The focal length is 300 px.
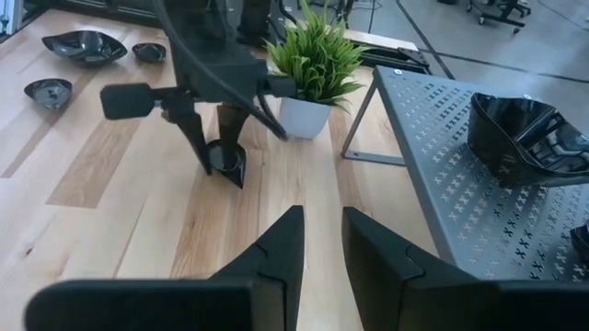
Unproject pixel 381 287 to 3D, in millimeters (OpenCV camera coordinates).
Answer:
(21, 28, 70)

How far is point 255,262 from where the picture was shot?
0.212 feet

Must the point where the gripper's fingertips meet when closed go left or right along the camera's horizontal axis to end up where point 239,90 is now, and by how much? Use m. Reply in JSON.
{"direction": "left", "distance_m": 0.056}

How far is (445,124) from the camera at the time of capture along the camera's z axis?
0.925 feet

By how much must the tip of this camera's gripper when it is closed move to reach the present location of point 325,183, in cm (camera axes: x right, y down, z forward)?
(3.2, 0.2, 27.8)

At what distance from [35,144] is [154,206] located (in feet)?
0.537

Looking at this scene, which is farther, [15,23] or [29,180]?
[15,23]

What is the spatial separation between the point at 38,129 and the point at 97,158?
0.085m

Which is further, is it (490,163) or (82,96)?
(82,96)

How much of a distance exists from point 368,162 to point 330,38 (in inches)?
7.00

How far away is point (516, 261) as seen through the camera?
0.187m

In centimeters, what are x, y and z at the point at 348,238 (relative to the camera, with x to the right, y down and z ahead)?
(1.7, 2.2, 9.4)

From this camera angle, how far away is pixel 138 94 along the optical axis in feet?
0.837

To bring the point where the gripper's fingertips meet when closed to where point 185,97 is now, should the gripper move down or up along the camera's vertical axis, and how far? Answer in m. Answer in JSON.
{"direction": "up", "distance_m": 0.083}

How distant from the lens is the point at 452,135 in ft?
0.894

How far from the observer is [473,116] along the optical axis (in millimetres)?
250

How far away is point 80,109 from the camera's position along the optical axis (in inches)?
15.39

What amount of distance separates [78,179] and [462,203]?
368 mm

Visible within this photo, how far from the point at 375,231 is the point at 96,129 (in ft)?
1.316

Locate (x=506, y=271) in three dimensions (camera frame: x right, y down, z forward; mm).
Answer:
(129, 63, 180)

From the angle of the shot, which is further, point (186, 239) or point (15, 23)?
point (15, 23)

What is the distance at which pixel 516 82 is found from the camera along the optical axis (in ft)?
9.680

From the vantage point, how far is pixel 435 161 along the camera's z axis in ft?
0.790

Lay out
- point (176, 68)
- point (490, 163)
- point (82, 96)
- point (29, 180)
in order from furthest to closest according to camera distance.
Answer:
point (82, 96) → point (29, 180) → point (176, 68) → point (490, 163)

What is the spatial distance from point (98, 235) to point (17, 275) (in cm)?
6.2

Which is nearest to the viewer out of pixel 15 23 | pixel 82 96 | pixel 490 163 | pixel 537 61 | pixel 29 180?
pixel 490 163

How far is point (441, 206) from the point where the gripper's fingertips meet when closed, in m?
0.135
